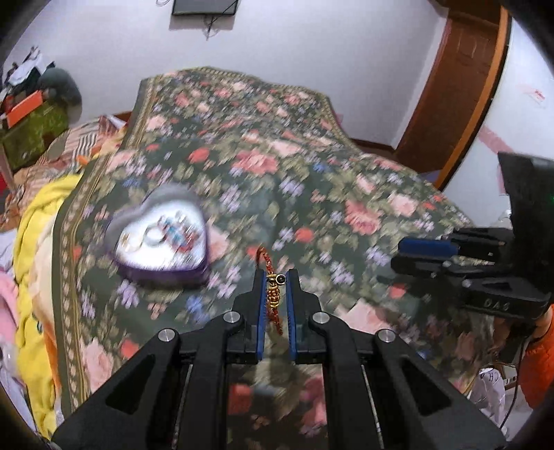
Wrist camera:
What distance is the spot at (406, 141) from the camera at?
Answer:
roughly 73 inches
The spot at (380, 66): how much farther than the heart-shaped tin seen at (161, 235)?
Answer:
roughly 46 inches
Which one is more distant from the lens: the spot at (307, 252) or the spot at (427, 267)?
Answer:
the spot at (307, 252)
Find the depth of the spot at (240, 333).
Answer:
roughly 3 inches
How far is it from the spot at (427, 267) over to the heart-shaped tin seen at (161, 235)?
Answer:
roughly 9 inches
